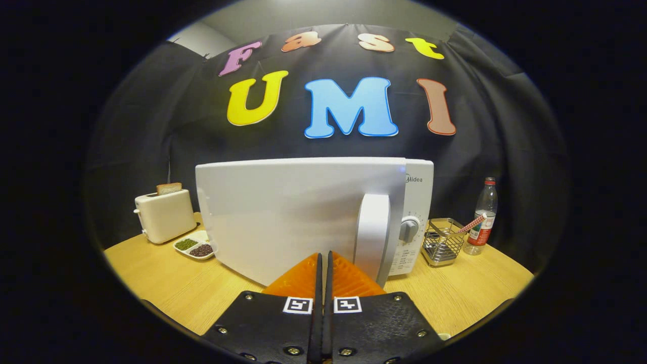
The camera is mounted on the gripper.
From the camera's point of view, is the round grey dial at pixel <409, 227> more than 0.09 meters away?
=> Yes.
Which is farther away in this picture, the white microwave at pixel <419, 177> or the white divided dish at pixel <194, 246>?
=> The white divided dish.
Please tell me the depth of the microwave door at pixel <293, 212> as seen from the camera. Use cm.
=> 15.4 centimeters.
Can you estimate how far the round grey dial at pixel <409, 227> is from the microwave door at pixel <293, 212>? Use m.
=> 0.167 meters.
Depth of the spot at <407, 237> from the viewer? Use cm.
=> 21.7 centimeters.
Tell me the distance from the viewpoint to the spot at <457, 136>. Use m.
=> 0.482 meters.
